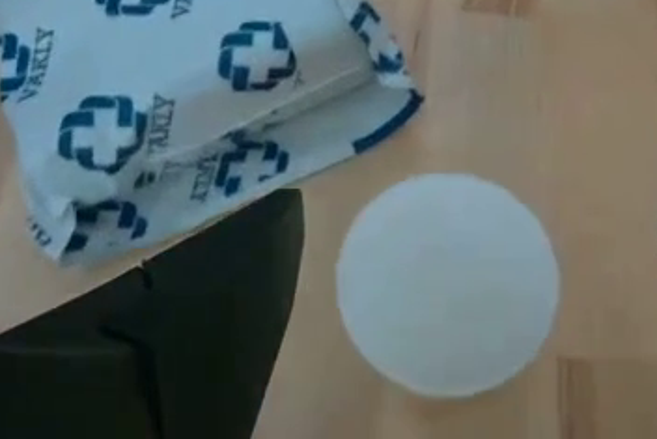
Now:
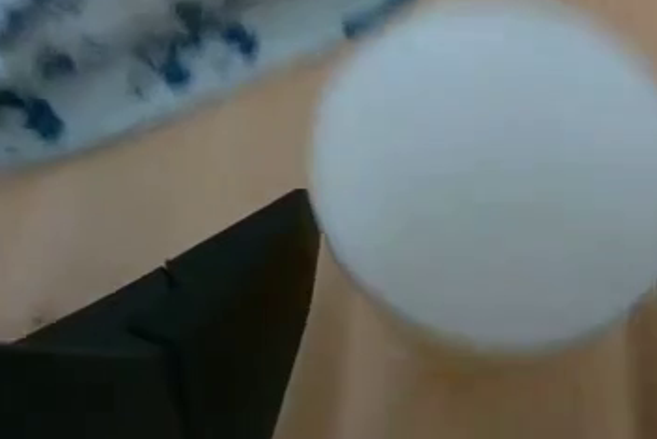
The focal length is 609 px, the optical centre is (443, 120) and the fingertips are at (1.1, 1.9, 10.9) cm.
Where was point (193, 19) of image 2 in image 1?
[239, 141]
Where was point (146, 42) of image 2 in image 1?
[206, 158]
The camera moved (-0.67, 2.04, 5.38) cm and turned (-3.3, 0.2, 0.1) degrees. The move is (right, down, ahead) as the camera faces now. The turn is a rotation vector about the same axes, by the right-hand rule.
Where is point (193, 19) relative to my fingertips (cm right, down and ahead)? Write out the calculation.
Same point in image 1: (239, 141)
Lens distortion: small
With the camera's turn undone = (239, 141) rotated by (3.3, -0.2, -0.1) degrees = (237, 106)
Parallax in y = 106 - 19 = 87 px
Pixels from centre = 106 - 120 = -14 px
Depth = (focal length * move down - pixels from centre * move ahead) / parallax = (609 * 2.04 - (-14) * 5.38) / 87 = (1242.36 - (-75.32)) / 87 = 1317.68 / 87 = 15.1 cm
Right of the camera = (x - centre x) * depth / focal length = (193 - 443) * 15.1 / 609 = -6.2 cm
Down from the camera = (y - centre y) * depth / focal length = (19 - 120) * 15.1 / 609 = -2.5 cm
Offset = (right, down, depth) - fingertips = (-6.2, -2.5, 15.1) - (1.1, 1.9, 10.9) = (-7.3, -4.4, 4.2) cm
Would the fingertips close on that exact spot? no
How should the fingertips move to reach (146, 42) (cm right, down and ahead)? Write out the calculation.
Same point in image 1: (206, 158)
Lens distortion: small
With the camera's turn undone = (206, 158) rotated by (3.3, -0.2, -0.1) degrees = (204, 123)
Parallax in y = 123 - 42 = 81 px
Pixels from centre = 123 - 120 = 3 px
Depth = (focal length * move down - pixels from centre * move ahead) / parallax = (609 * 2.04 - 3 * 5.38) / 81 = (1242.36 - 16.14) / 81 = 1226.22 / 81 = 15.1 cm
Right of the camera = (x - centre x) * depth / focal length = (146 - 443) * 15.1 / 609 = -7.4 cm
Down from the camera = (y - centre y) * depth / focal length = (42 - 120) * 15.1 / 609 = -1.9 cm
Offset = (right, down, depth) - fingertips = (-7.4, -1.9, 15.1) - (1.1, 1.9, 10.9) = (-8.5, -3.8, 4.2) cm
Would the fingertips close on that exact spot? no
